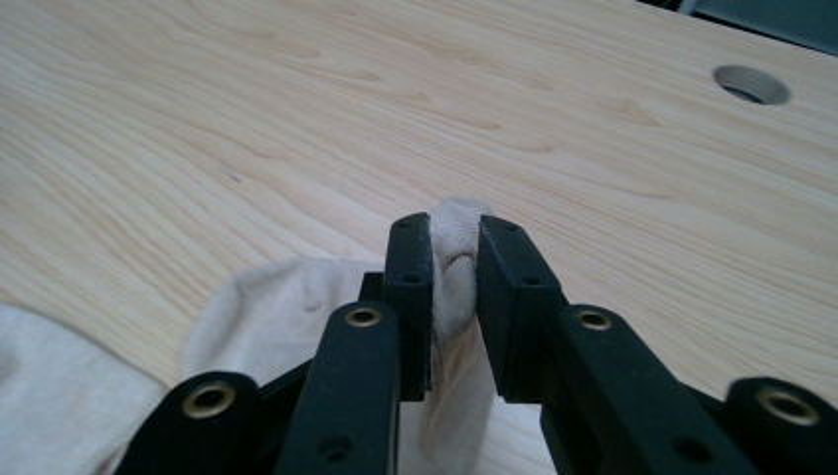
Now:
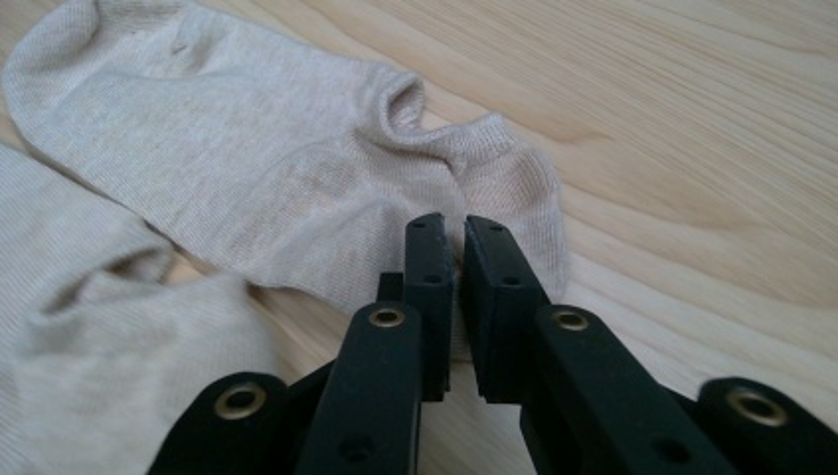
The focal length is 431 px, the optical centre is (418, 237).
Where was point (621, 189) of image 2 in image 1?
hidden
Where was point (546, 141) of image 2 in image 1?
hidden
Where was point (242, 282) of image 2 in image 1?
hidden
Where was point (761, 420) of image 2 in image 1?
on the gripper
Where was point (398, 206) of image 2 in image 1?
hidden
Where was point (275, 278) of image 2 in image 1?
hidden
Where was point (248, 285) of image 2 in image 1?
hidden
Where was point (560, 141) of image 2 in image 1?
hidden
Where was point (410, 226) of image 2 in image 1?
on the gripper
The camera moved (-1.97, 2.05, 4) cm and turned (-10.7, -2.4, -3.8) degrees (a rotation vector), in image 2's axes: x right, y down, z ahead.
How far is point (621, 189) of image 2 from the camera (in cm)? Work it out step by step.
Same point in image 1: hidden, so can't triangulate
Depth ~ 13.1 cm
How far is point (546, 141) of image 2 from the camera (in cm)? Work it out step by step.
Same point in image 1: hidden, so can't triangulate
Depth ~ 13.8 cm
